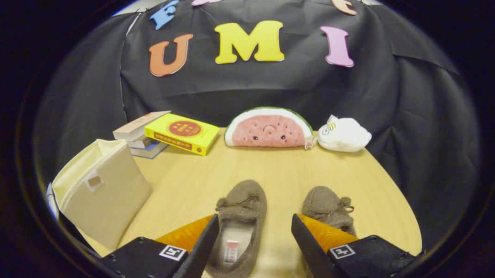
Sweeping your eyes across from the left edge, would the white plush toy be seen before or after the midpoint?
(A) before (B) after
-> (B) after
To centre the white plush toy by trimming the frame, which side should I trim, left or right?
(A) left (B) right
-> (A) left
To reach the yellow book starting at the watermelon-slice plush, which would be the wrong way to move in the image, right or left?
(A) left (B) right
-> (B) right
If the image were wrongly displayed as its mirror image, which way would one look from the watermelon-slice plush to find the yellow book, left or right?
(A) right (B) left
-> (A) right
